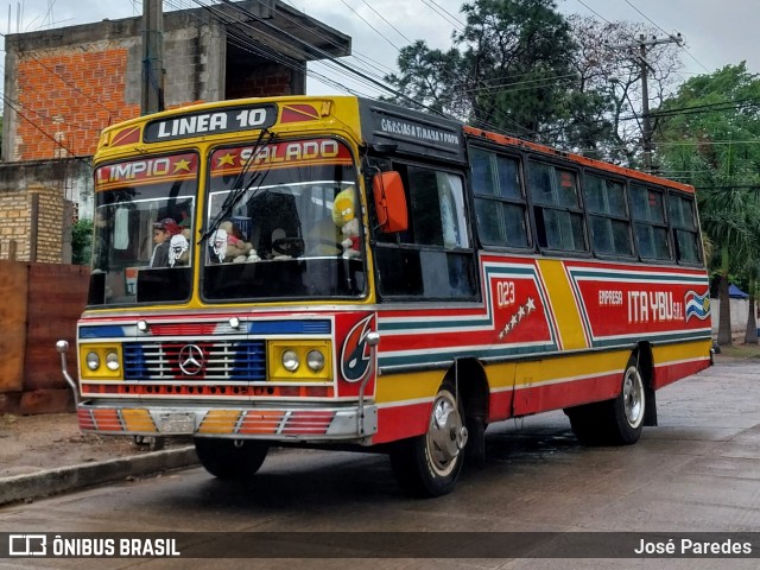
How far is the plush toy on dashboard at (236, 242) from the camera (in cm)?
742.4
